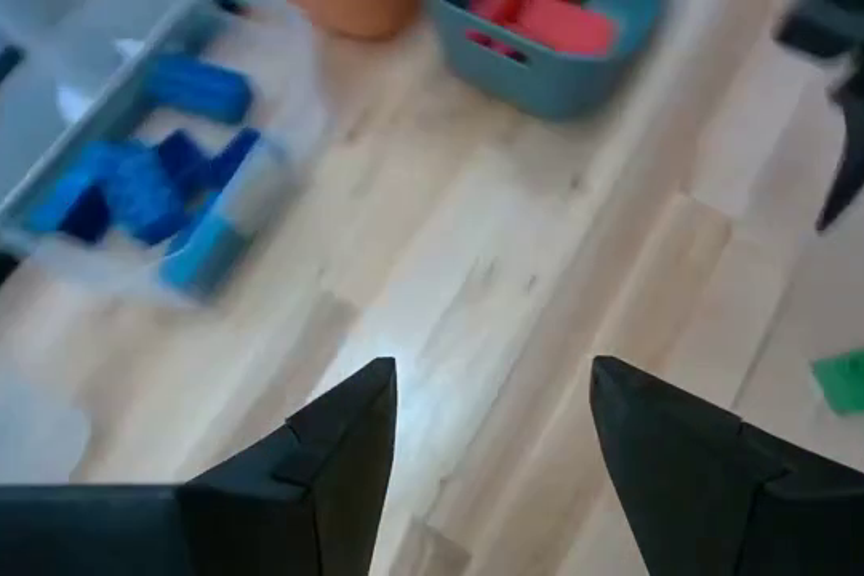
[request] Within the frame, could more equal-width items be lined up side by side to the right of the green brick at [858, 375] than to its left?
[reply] no
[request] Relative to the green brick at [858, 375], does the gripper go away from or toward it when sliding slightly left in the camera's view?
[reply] away from
